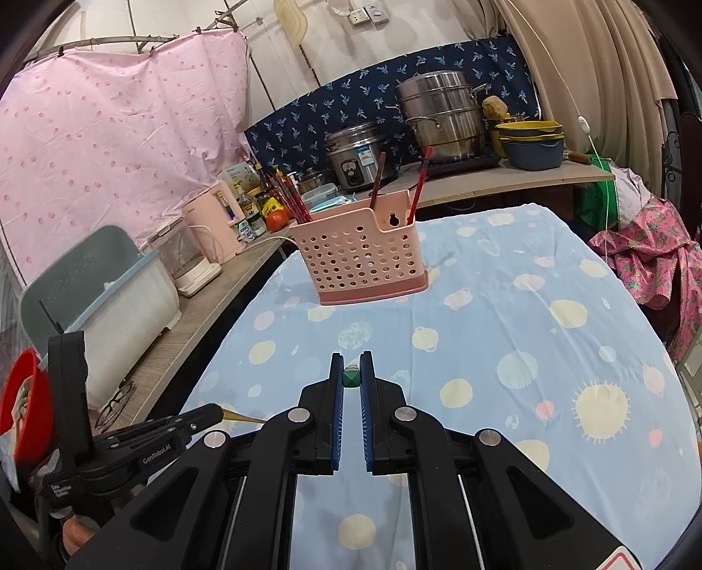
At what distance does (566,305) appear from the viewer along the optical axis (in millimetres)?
268

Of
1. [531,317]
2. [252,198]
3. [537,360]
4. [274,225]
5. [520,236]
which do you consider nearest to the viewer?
[537,360]

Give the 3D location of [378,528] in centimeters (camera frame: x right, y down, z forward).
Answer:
(2.1, 19.3, 16.2)

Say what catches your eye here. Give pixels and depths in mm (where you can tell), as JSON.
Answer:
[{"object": "thin yellowish chopstick", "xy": [244, 419]}, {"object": "green chopstick", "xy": [351, 377], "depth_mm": 116}, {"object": "rice cooker", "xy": [356, 153], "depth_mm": 917}]

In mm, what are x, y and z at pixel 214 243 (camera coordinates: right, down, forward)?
(-439, -163, 777)

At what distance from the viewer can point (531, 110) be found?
2.440 ft

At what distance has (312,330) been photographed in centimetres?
41.7

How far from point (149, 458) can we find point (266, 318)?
394mm

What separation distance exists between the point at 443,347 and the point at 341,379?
231mm

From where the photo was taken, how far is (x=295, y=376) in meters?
0.350

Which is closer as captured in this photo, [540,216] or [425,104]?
[540,216]

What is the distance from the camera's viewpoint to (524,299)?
0.306m

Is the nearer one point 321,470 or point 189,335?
point 321,470

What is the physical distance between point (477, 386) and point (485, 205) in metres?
0.609

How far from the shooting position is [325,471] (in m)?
0.065

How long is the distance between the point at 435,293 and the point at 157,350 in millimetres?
566

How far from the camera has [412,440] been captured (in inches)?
2.68

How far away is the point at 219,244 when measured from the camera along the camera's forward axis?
2.578ft
